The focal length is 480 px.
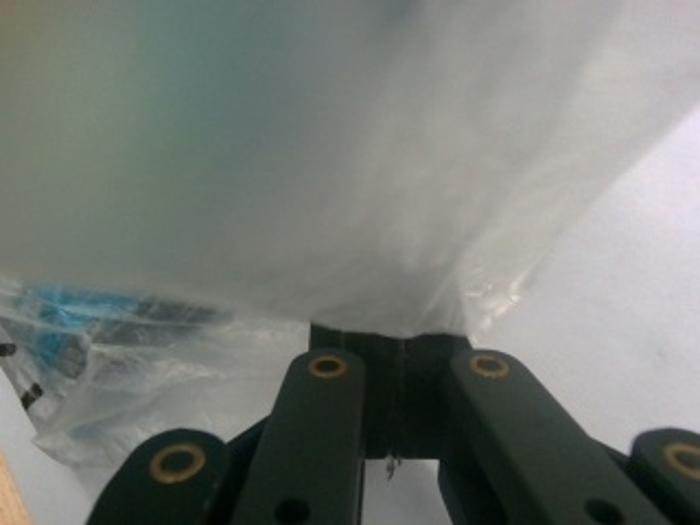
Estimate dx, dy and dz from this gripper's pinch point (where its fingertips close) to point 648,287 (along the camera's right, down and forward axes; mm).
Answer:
(68, 0, 6)

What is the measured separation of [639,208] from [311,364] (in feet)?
0.346

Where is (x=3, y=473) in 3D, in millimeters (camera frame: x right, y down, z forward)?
(-84, 51, 111)

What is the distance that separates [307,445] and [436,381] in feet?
0.097

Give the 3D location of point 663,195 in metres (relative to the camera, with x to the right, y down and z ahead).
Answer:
(0.083, -0.018, 0.128)

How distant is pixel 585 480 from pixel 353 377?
31mm

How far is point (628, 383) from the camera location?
0.111 m

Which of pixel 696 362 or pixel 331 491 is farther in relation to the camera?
pixel 696 362

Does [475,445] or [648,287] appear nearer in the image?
[475,445]

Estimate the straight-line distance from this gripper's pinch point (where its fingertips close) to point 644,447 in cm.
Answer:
6.5

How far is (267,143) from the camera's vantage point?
14.5 centimetres

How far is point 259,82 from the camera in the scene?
0.148 m

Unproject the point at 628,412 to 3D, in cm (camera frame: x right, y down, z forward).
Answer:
(6.3, 3.4, 10.9)

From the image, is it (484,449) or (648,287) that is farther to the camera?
(648,287)

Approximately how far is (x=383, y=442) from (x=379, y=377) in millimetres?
10

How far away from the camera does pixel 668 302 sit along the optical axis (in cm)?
11.6

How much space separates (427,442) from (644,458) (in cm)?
3.1

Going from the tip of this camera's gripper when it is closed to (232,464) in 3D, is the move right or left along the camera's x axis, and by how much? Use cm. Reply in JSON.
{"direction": "left", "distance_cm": 1.9}

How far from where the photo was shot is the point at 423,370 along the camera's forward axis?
0.257ft

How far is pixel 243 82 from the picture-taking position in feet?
0.486

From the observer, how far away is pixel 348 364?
0.233 ft

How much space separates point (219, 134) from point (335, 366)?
0.328 ft

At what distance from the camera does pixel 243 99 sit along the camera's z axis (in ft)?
0.486

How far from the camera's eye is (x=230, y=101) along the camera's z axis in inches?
5.83
